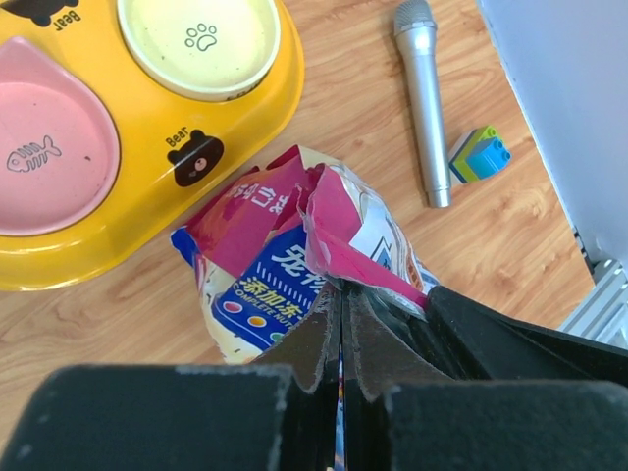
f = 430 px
How far is the point at (45, 340) located from the point at (394, 312)? In centimeters, please. Digits only.
=> 32.9
Which is nearer to us in this shot, the point at (45, 340) or the point at (394, 312)?
=> point at (394, 312)
What's the distance to the point at (497, 58) from the camera position? In centimeters, please. Digits only.
=> 55.8
